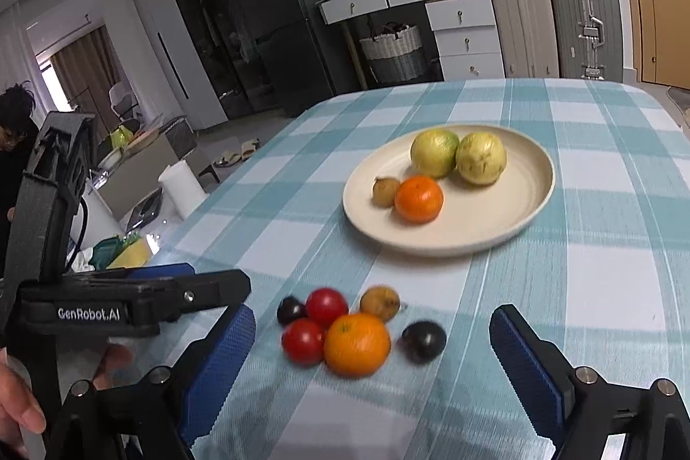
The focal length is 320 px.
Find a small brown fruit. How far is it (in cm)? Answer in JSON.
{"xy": [380, 303], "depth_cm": 21.5}
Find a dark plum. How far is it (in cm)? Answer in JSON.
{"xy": [290, 310], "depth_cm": 22.4}
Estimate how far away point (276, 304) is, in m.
0.275
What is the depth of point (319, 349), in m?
0.197
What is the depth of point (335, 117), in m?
0.616
